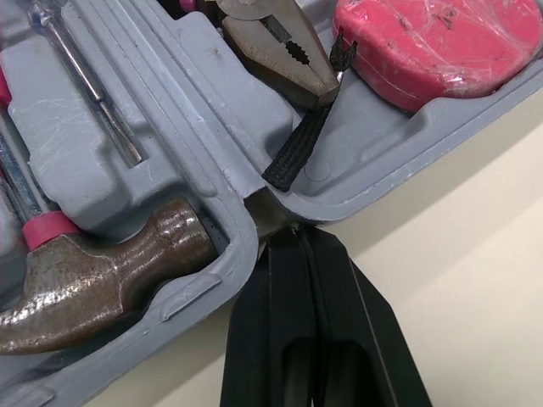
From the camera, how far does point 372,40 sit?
103 mm

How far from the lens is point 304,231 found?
0.091 meters

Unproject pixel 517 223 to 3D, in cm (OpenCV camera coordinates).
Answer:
(7.7, 0.6, 10.4)

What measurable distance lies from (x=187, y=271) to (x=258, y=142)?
1.59 inches

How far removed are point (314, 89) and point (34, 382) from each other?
0.103 metres

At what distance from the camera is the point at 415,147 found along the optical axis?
9.4 centimetres

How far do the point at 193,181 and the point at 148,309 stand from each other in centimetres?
3.4

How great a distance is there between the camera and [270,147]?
0.315ft

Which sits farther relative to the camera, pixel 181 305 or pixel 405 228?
pixel 405 228

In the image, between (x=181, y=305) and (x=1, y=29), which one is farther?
(x=1, y=29)

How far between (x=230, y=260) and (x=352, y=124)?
2.42 inches

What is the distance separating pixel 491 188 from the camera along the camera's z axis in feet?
0.351

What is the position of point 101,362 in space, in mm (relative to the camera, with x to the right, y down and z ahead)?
(-39, 36, 74)

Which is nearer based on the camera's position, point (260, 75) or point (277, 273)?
point (277, 273)

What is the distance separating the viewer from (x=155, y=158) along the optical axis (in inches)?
3.79

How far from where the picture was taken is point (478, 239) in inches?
4.02

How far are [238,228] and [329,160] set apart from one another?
40mm

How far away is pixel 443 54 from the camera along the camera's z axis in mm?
98

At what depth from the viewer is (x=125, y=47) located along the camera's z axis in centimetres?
10.1

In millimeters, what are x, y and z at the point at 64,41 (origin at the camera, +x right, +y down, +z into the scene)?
(-70, -55, 110)

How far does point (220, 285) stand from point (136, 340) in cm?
2.2
